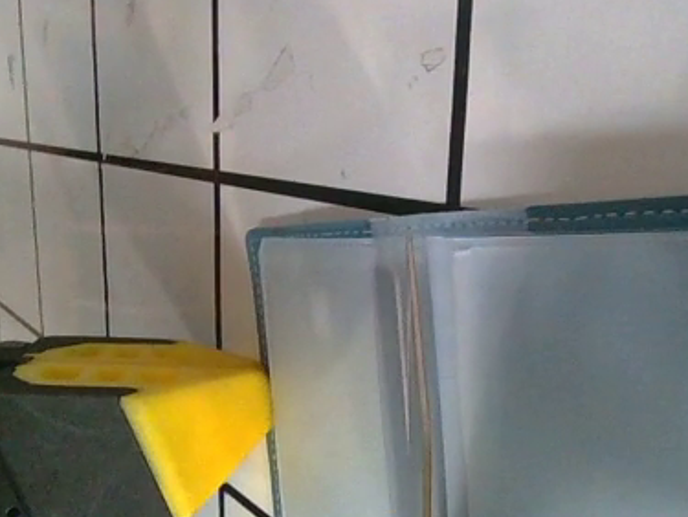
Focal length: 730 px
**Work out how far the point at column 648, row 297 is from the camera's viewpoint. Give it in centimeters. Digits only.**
10.4

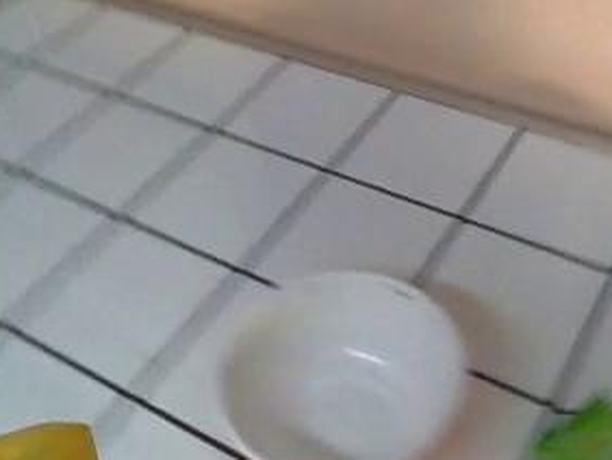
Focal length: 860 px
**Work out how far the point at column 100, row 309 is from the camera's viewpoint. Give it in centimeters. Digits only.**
52.1

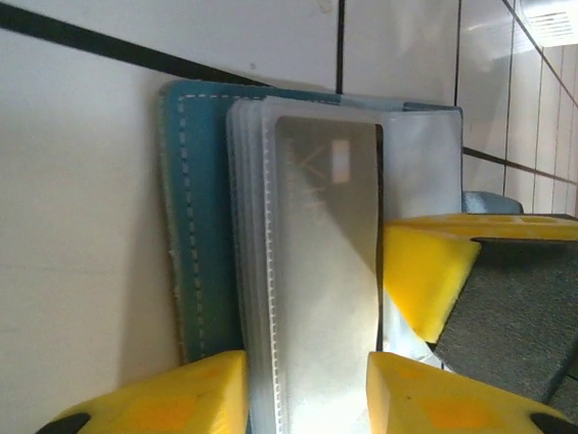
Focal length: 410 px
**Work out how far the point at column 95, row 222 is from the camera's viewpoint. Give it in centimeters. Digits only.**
7.3

